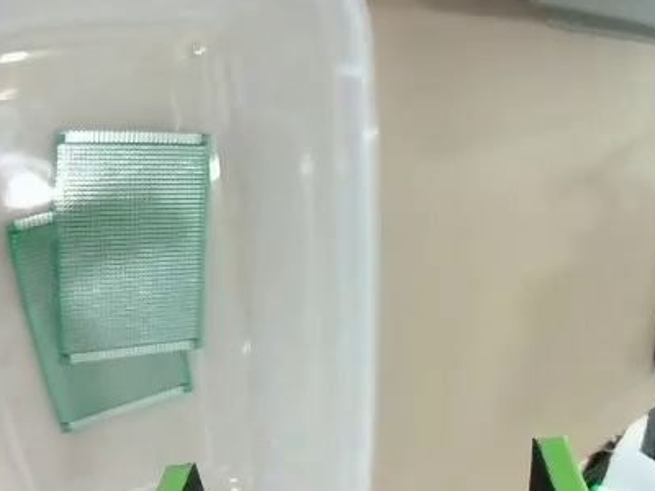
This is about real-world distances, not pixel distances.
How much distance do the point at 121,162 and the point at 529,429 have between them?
0.463 meters

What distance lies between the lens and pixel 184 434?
0.341 meters

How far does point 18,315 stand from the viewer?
0.275m

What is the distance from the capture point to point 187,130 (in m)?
0.306

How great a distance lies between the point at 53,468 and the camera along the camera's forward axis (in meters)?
0.297

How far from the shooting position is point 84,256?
0.947 ft

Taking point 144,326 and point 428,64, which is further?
point 428,64

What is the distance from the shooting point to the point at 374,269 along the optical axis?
10.26 inches

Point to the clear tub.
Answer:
(343, 192)

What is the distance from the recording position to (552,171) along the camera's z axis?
0.484m

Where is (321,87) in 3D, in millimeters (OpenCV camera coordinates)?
(-2, -69, 254)

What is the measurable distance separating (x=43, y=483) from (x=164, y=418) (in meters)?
0.083

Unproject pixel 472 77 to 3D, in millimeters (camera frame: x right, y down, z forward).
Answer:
(104, -122, 411)

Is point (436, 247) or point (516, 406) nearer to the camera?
point (436, 247)

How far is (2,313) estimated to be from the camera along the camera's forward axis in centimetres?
27.0

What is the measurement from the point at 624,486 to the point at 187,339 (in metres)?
0.887

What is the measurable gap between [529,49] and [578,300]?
0.252 meters
